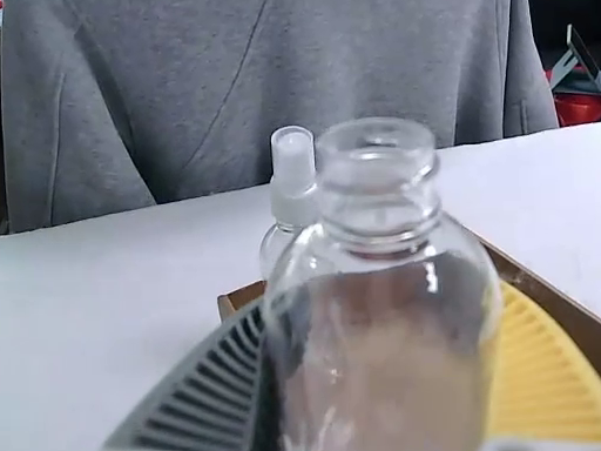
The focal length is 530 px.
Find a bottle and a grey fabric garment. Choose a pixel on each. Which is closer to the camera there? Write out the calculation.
Bottle: pixel (292, 150), depth ≈ 23.6 cm
Grey fabric garment: pixel (152, 81), depth ≈ 42.5 cm
Compare the depths: 23.6 < 42.5
Closer: bottle
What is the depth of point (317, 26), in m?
0.428
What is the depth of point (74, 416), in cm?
28.6
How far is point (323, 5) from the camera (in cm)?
42.1
